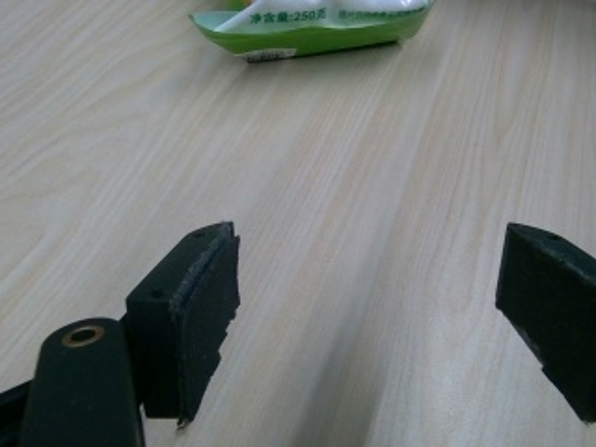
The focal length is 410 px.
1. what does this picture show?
it shows a black gripper's fingers over a light wooden surface, with a partly visible green and white package at the top.
2. What's the spatial distance between the surface at (267, 248) and the bag at (311, 25) (inches)?
4.6
3. Would the surface at (267, 248) be more than 3 in from the camera in this shot? Answer yes or no.
yes
4. From the camera, how far is the bag at (311, 25) (inches)?
7.9
5. The surface at (226, 101) — depth (inches)?
8.2
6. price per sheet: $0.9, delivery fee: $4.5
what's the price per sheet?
it's $0.9 per sheet.
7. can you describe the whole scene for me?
a pale wood-grain surface fills most of the view, with two black gripper fingers reaching in from the lower left and the right. at the top edge there's part of a green and white package with chinese writing on it. the space between the fingers is empty.
